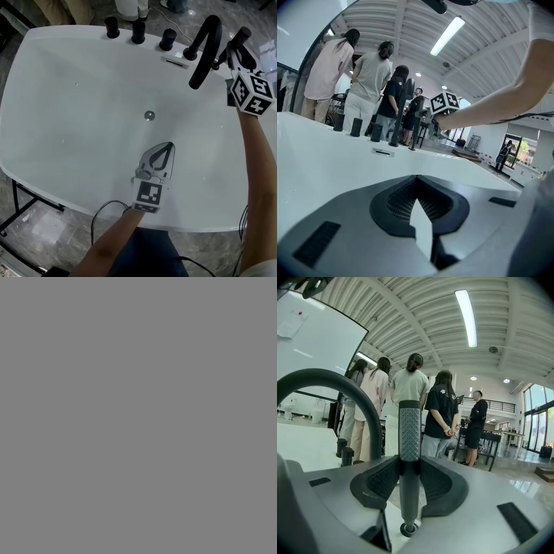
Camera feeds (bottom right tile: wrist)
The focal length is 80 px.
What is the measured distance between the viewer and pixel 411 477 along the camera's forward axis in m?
0.09

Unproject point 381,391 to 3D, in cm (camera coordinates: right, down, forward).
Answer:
(-40.3, -28.7, 89.3)

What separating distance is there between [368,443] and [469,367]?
3.18m

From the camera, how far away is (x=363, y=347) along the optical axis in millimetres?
1838

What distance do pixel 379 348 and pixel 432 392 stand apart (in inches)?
107.75

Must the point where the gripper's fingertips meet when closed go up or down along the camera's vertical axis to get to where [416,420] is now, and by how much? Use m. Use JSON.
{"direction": "up", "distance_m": 0.049}

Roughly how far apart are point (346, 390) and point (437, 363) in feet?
9.39

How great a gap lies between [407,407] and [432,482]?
0.297ft

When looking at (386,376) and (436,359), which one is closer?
(386,376)

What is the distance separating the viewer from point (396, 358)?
2572 mm

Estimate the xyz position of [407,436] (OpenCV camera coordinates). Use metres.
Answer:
(-0.009, 0.025, 0.096)

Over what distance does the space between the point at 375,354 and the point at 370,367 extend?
1.35 metres

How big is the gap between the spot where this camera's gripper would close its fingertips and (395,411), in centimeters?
71.6

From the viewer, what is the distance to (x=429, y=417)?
2.742 feet

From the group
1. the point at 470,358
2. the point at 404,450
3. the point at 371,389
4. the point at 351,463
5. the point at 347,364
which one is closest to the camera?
the point at 404,450

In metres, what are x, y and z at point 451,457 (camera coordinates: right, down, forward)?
(0.921, 1.051, 1.819)

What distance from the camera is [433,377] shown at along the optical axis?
3.02 m

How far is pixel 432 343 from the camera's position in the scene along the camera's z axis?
173.5 centimetres

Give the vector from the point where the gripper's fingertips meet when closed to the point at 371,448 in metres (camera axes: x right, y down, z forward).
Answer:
(-0.070, 0.011, 0.035)

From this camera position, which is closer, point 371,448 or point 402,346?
point 371,448

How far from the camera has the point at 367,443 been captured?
864 millimetres

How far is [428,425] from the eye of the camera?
834mm

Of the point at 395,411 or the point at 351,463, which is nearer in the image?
the point at 351,463

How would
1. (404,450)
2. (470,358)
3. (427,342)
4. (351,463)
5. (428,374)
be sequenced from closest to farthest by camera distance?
(404,450), (351,463), (427,342), (470,358), (428,374)

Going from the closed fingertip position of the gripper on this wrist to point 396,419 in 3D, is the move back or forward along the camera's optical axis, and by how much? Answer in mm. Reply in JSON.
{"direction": "forward", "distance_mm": 680}

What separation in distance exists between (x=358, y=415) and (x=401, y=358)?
2.68 metres

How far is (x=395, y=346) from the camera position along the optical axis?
78.97 inches
